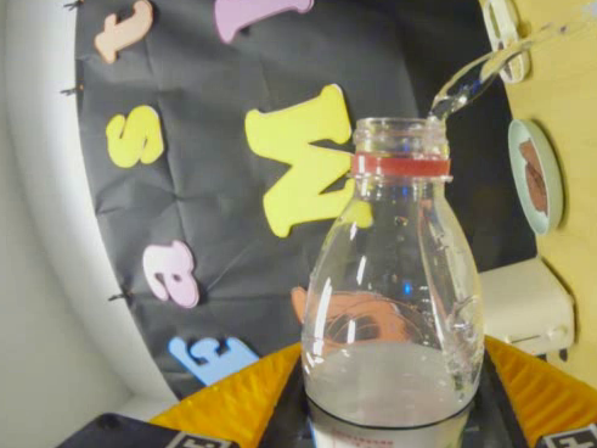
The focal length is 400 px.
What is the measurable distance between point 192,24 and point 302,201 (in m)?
0.654

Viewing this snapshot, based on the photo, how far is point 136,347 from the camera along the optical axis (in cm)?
153.7

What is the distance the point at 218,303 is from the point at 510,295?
88.5 cm

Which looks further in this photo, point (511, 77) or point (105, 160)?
point (105, 160)

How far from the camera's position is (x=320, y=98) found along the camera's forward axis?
87.3 centimetres

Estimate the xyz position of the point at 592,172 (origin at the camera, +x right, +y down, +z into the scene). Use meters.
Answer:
(0.314, -0.058, 0.341)

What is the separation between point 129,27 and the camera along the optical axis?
1085mm

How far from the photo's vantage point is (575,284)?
0.486 metres

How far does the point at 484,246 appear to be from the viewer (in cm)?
79.2

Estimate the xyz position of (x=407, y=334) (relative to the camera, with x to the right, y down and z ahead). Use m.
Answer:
(0.027, 0.034, 0.099)

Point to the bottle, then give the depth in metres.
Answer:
[390,314], 0.100 metres

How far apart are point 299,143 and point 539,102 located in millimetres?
581

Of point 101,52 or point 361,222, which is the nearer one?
point 361,222

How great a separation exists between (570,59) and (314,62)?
0.645m

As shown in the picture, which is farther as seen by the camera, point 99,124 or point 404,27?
point 99,124

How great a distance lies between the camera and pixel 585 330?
0.469 meters

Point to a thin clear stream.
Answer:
(503, 59)

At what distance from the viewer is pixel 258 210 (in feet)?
3.404

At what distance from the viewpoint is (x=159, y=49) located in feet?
3.434
